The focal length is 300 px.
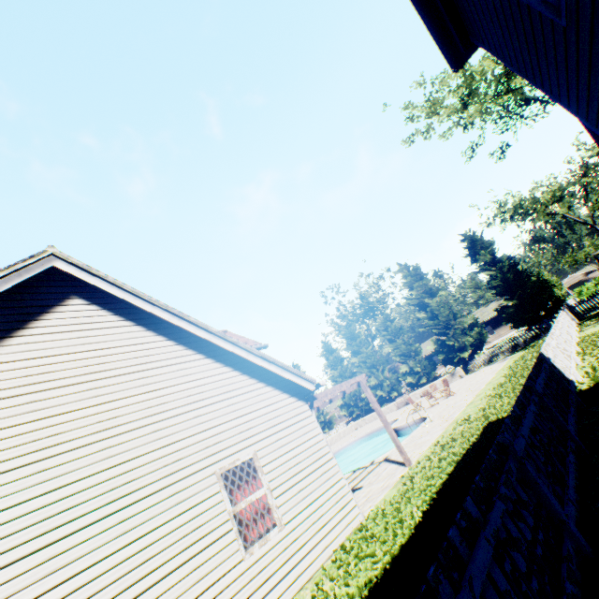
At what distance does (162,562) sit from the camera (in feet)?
15.5

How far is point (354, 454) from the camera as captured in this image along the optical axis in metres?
27.1

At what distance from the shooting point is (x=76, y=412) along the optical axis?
5.21 m

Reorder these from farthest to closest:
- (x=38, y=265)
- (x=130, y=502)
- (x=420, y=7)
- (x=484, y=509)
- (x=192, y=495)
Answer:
(x=38, y=265)
(x=192, y=495)
(x=130, y=502)
(x=420, y=7)
(x=484, y=509)

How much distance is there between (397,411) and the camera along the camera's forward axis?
30844 millimetres

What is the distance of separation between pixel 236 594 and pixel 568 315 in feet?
84.3

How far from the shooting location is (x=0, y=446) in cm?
444

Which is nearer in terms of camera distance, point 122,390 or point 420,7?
point 420,7

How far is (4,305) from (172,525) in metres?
4.99

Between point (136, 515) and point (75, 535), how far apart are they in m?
0.80

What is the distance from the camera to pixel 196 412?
253 inches

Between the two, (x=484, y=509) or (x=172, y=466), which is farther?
(x=172, y=466)

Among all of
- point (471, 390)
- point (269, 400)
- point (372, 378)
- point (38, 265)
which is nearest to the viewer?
point (38, 265)

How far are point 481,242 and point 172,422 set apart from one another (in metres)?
33.0

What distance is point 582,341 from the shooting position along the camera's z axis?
47.4 feet

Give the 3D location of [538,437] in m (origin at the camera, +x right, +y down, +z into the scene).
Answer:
(3.47, 2.00, 4.34)

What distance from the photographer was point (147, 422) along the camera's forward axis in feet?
18.9

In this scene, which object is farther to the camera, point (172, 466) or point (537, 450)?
point (172, 466)

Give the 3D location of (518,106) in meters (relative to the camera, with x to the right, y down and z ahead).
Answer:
(14.62, -12.93, 20.03)

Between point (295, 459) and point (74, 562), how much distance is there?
14.0ft

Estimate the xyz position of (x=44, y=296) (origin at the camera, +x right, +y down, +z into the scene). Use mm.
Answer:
(-5129, -66, 6023)

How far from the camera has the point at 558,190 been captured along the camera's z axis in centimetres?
4375

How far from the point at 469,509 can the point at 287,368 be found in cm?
586
